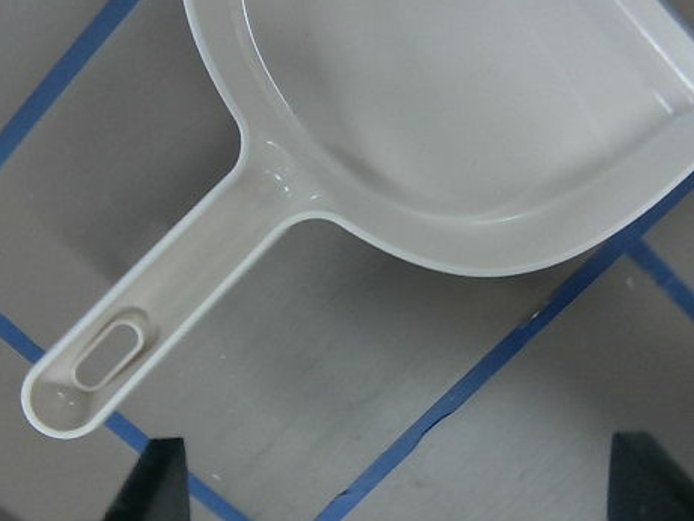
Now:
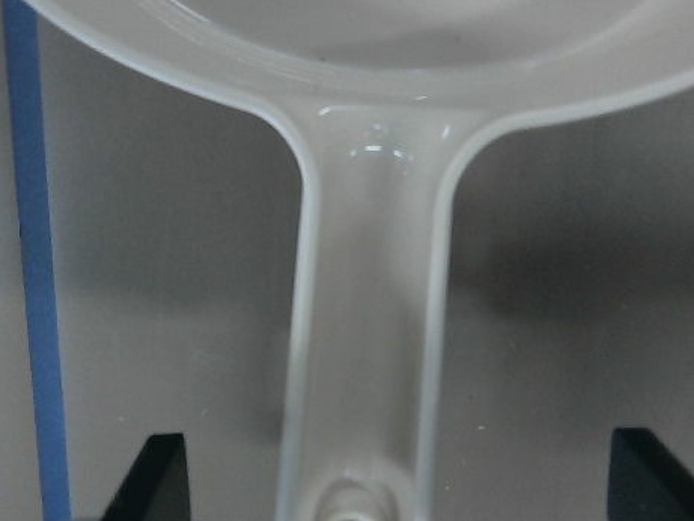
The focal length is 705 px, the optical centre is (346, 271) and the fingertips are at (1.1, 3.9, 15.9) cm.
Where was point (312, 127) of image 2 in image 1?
[257, 146]
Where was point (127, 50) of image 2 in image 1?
[203, 44]
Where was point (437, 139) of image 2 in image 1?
[307, 197]
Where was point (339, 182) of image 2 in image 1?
[249, 180]
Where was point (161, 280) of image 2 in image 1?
[116, 149]
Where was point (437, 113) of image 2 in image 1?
[317, 185]
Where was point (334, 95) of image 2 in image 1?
[284, 141]
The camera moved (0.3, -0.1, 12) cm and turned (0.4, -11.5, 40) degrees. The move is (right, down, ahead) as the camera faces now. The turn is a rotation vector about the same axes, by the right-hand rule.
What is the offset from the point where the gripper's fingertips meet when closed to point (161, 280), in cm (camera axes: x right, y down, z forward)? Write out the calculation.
Same point in image 1: (116, 149)
Lens distortion: small
Corrected for the turn = (116, 149) rotated by (-0.4, 11.5, -40) degrees = (233, 281)
Disparity in x = 233 − 161 = 72 px
Pixels from centre = 233 − 346 = -113 px
Depth = (focal length × move right − pixels from centre × move ahead) / disparity = (705 × 0.3 − (-113) × 12) / 72 = (211.5 − (-1356)) / 72 = 1567.5 / 72 = 21.8 cm
Right of the camera = (x − centre x) × depth / focal length = (161 − 346) × 21.8 / 705 = -5.7 cm
Down from the camera = (y − centre y) × depth / focal length = (280 − 271) × 21.8 / 705 = 0.3 cm
Offset = (right, down, depth) − fingertips = (-5.7, 0.3, 21.8) − (1.1, 3.9, 15.9) = (-6.8, -3.6, 5.9) cm
Between the fingers? no
